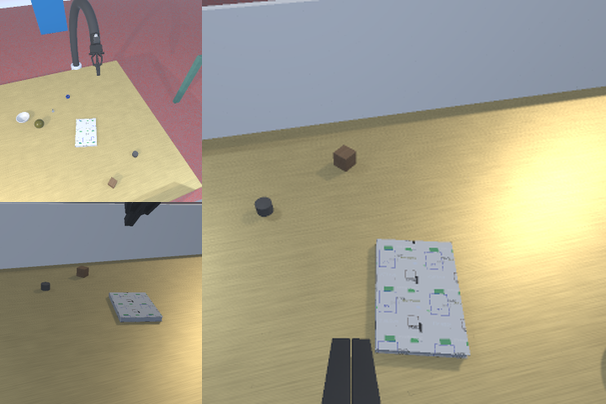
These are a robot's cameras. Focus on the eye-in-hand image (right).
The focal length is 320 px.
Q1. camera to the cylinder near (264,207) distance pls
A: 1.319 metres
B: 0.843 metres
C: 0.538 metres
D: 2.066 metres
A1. C

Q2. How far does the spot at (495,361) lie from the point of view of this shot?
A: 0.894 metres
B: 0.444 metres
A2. B

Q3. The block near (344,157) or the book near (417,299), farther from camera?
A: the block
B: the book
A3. A

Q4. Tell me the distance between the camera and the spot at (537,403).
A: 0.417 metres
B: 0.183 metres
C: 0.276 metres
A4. A

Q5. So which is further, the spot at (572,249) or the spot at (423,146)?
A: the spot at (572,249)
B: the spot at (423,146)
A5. B

